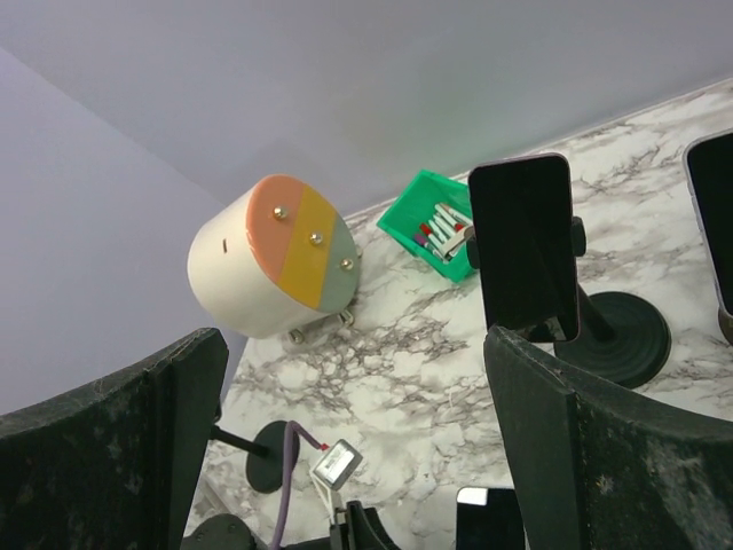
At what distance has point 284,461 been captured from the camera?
0.665 meters

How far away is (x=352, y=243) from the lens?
81.7 centimetres

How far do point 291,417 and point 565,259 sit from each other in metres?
0.556

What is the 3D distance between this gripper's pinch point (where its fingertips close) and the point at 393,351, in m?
0.535

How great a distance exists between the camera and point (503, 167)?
32.2cm

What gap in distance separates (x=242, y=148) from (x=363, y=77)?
1.033 feet

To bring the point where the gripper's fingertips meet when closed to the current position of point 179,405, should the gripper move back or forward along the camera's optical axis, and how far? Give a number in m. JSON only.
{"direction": "back", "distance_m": 0.036}

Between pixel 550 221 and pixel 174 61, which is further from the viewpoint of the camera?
pixel 174 61

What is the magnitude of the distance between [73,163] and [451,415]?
809 mm

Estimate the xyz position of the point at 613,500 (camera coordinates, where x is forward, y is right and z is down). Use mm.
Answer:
(70, 39, 35)

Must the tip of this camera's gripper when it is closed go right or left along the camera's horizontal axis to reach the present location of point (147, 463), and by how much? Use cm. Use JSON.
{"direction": "left", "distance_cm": 4.3}

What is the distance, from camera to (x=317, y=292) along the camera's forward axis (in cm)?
70.3

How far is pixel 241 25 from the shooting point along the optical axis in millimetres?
654

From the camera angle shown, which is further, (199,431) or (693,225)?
(693,225)

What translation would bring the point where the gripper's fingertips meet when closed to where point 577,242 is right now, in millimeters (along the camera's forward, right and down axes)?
(170, 154, -45)

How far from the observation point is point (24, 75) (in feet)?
2.617

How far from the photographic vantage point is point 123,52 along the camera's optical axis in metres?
0.741

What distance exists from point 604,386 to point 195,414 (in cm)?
10.2

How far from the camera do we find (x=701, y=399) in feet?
1.303

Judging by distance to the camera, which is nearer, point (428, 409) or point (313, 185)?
point (428, 409)

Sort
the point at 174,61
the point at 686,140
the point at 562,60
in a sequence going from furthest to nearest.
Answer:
1. the point at 174,61
2. the point at 562,60
3. the point at 686,140

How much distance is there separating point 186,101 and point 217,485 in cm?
68.5

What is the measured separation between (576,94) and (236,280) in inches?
21.93

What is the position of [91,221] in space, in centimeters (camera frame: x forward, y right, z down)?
(83.4, -52.3, -10.6)

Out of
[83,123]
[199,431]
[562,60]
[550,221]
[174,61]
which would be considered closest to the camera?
[199,431]

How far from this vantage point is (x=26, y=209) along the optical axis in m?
0.762

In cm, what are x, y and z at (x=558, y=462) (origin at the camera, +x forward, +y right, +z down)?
(9.1, 3.9, 3.8)
